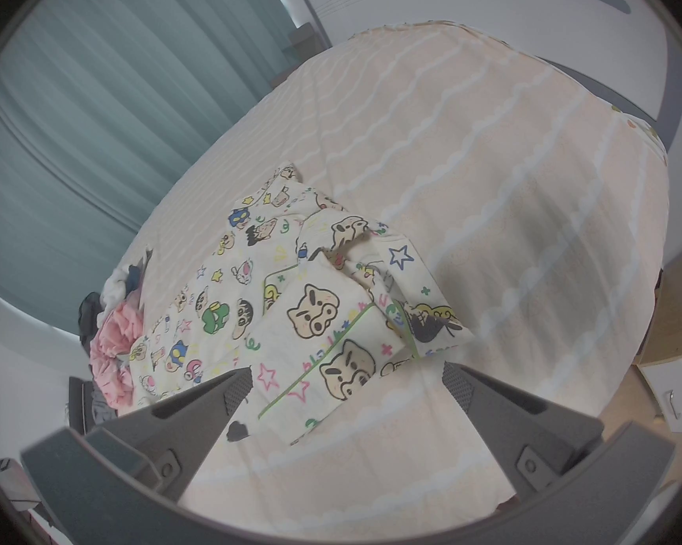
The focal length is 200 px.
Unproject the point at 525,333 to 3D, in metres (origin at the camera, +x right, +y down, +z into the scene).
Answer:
(0.150, 0.051, 0.127)

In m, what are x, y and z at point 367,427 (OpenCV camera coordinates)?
(0.023, 0.131, 0.147)

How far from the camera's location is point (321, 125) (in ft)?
1.186

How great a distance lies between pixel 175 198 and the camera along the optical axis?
2.407ft

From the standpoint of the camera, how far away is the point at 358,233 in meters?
0.197

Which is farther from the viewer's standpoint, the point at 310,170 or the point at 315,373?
the point at 310,170

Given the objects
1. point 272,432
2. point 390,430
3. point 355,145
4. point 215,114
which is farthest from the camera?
point 215,114

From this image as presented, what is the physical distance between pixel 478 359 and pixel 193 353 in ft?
1.154

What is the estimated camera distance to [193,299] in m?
0.303

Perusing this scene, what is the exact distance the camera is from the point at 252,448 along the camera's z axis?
0.569 ft

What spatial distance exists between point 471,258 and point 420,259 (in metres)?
0.048

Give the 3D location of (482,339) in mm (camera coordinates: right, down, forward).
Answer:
(114, 54, 140)

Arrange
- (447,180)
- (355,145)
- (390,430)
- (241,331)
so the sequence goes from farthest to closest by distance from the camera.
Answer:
(355,145) > (241,331) > (447,180) > (390,430)

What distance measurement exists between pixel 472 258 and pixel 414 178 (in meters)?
0.122

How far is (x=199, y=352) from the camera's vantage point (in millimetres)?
249

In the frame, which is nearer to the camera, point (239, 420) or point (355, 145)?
point (239, 420)

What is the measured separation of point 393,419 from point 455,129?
13.11 inches

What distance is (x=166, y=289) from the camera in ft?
1.303

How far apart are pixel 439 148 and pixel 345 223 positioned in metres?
0.165

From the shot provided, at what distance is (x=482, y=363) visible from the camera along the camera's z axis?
133 millimetres

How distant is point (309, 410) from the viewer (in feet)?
0.493

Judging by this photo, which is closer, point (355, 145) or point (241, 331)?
point (241, 331)

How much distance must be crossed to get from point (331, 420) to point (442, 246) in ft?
0.630
